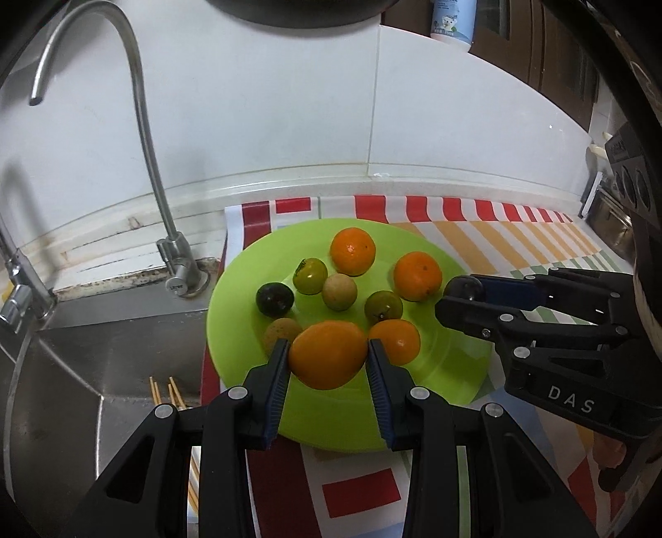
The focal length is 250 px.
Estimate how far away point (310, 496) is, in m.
0.10
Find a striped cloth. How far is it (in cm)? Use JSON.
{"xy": [306, 492], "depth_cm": 10.4}
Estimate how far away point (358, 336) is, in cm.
11.1
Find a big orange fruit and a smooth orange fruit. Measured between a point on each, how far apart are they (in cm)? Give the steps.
Big orange fruit: pixel (417, 273), depth ≈ 18.6 cm
Smooth orange fruit: pixel (329, 351), depth ≈ 10.3 cm
Gap in the image plane ≈ 7.6 cm
Depth gap = 18.6 - 10.3 = 8.3 cm
Straight-line distance = √(gap in the image plane² + depth gap²) = √(7.6² + 8.3²) = 11.3 cm
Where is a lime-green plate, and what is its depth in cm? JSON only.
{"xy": [336, 419], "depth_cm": 12.6}
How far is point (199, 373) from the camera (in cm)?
17.4
